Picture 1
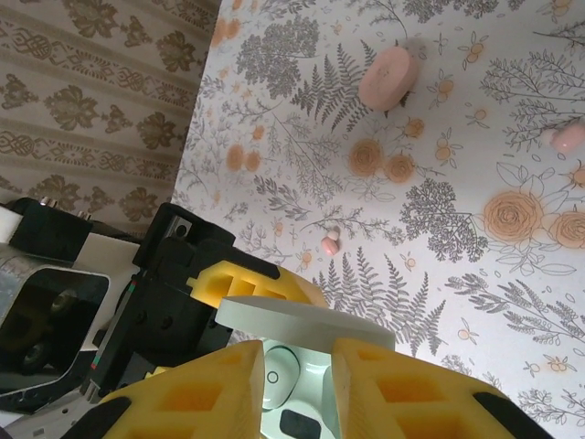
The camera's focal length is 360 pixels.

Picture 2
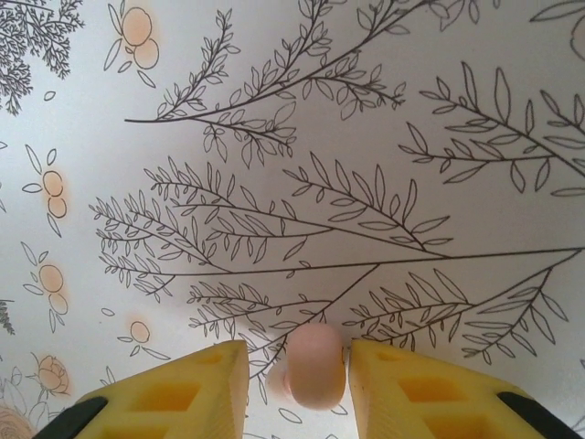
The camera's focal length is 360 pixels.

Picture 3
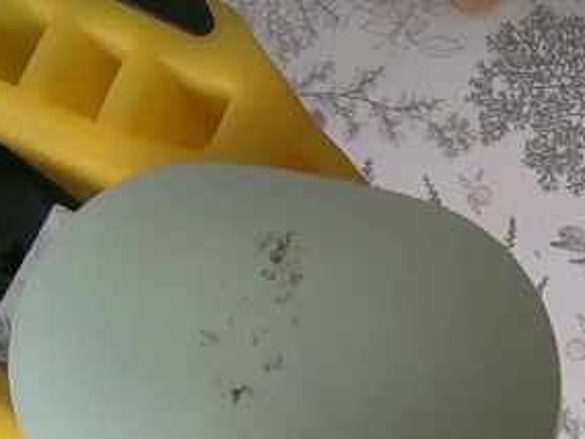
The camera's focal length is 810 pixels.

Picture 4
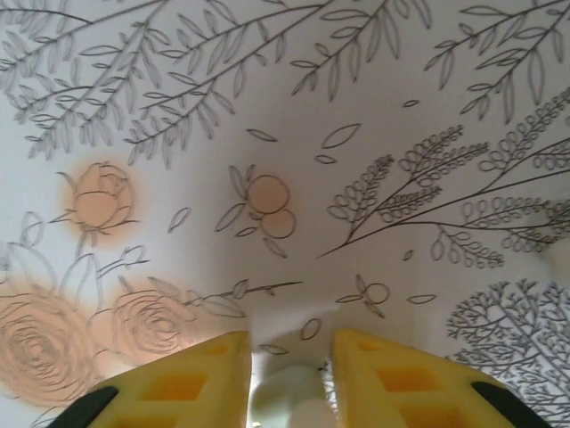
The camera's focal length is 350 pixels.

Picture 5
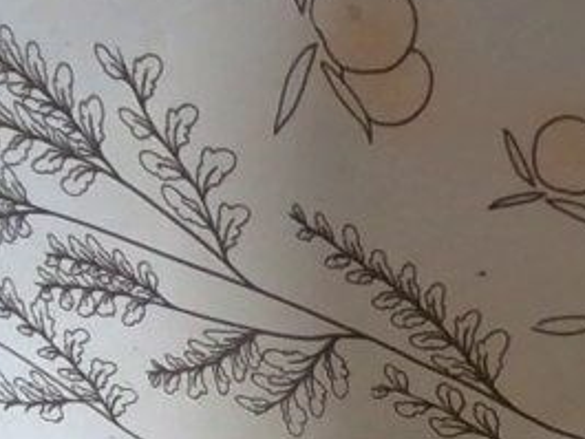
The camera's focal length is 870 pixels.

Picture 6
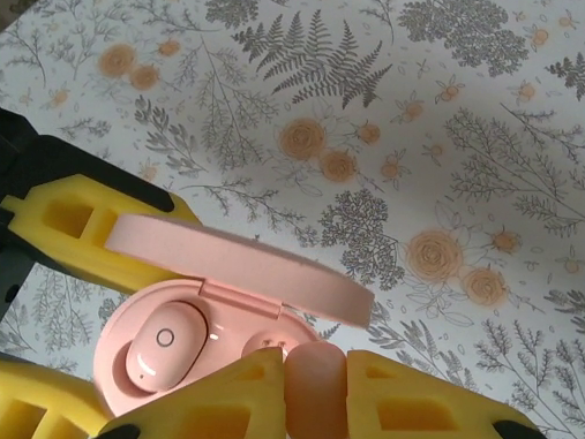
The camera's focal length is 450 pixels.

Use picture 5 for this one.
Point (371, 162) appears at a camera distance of 0.08 metres.
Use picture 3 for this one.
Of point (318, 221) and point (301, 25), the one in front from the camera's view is point (318, 221).
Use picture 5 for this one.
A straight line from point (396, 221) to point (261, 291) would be 0.02 metres long.
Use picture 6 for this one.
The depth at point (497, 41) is 0.39 metres.
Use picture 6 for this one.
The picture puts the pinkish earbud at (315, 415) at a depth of 0.08 metres.
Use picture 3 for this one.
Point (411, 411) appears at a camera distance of 0.07 metres.
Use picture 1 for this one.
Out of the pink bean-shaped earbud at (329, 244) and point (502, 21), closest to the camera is point (502, 21).
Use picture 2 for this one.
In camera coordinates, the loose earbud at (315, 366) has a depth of 0.09 metres.
